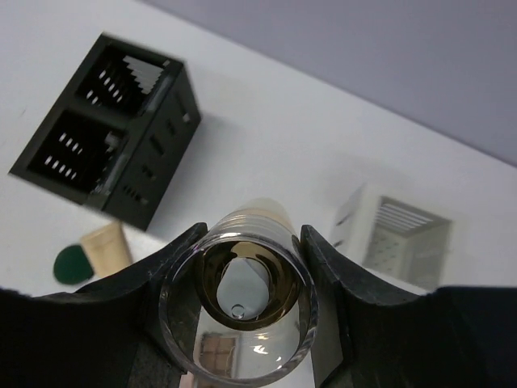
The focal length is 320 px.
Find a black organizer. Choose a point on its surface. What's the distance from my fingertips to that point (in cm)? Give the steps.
Where the fingertips would meet: at (253, 232), depth ≈ 14.9 cm
Black organizer: at (105, 174), depth ≈ 31.4 cm
Ahead = object depth - fingertip depth = 31.4 - 14.9 = 16.5 cm
Right of the fingertips ≈ -15.4 cm
Down from the fingertips ≈ -3.6 cm
Distance = √(ahead² + right² + down²) = √(16.5² + (-15.4)² + (-3.6)²) = 22.9 cm
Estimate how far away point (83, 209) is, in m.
0.43
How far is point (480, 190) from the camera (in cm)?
45.7
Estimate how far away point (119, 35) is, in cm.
52.0
